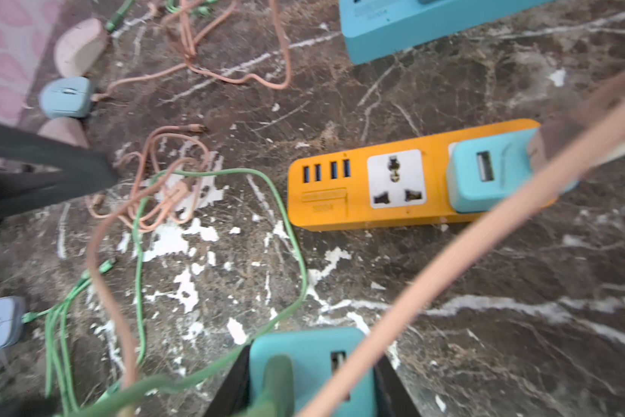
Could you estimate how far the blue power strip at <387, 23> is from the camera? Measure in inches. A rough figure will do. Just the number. 8
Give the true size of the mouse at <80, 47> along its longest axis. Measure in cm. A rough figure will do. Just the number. 10
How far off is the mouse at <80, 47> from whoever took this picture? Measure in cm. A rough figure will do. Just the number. 40
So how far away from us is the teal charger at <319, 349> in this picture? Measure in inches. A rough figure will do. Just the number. 3
